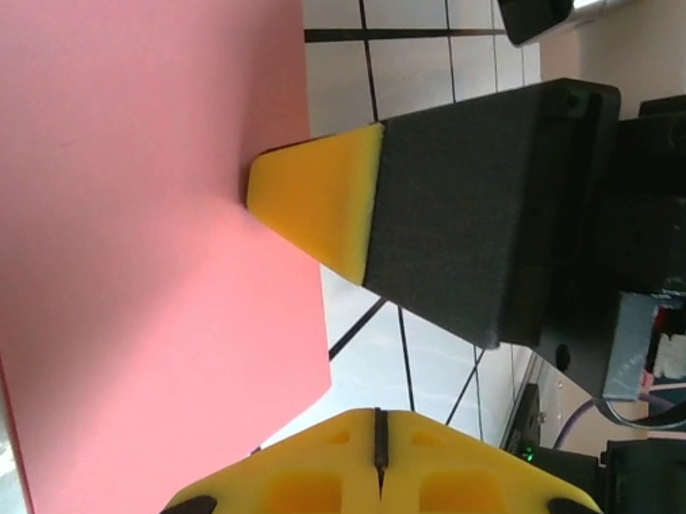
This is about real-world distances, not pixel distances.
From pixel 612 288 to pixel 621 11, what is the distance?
0.241ft

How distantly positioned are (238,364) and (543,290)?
0.255ft

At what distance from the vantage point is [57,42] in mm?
95

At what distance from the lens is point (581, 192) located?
11.6 centimetres

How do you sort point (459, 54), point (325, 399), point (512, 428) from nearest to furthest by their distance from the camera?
point (325, 399) < point (459, 54) < point (512, 428)

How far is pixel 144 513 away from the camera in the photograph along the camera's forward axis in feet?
0.380

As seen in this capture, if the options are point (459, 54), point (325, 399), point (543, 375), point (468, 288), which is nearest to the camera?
point (468, 288)

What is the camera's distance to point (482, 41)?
0.332 m

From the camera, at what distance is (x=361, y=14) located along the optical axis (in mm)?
191

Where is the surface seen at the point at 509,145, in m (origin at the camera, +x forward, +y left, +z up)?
(0.109, -0.035, 0.023)

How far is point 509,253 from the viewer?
11.2cm

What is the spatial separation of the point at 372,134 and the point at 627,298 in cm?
6.1

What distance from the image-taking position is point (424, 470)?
0.233 ft

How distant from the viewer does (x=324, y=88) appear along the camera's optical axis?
0.560 ft

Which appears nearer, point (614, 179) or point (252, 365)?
point (614, 179)

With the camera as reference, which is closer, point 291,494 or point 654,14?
point 291,494

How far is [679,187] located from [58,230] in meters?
0.119

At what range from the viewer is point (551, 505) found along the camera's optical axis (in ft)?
0.202

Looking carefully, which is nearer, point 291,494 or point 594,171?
point 291,494

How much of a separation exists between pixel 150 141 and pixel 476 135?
2.68 inches

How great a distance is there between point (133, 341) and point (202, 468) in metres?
0.040

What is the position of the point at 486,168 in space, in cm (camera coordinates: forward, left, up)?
(11.0, -3.0, 1.9)

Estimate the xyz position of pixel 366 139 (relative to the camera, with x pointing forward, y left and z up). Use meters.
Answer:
(0.112, -0.005, 0.025)
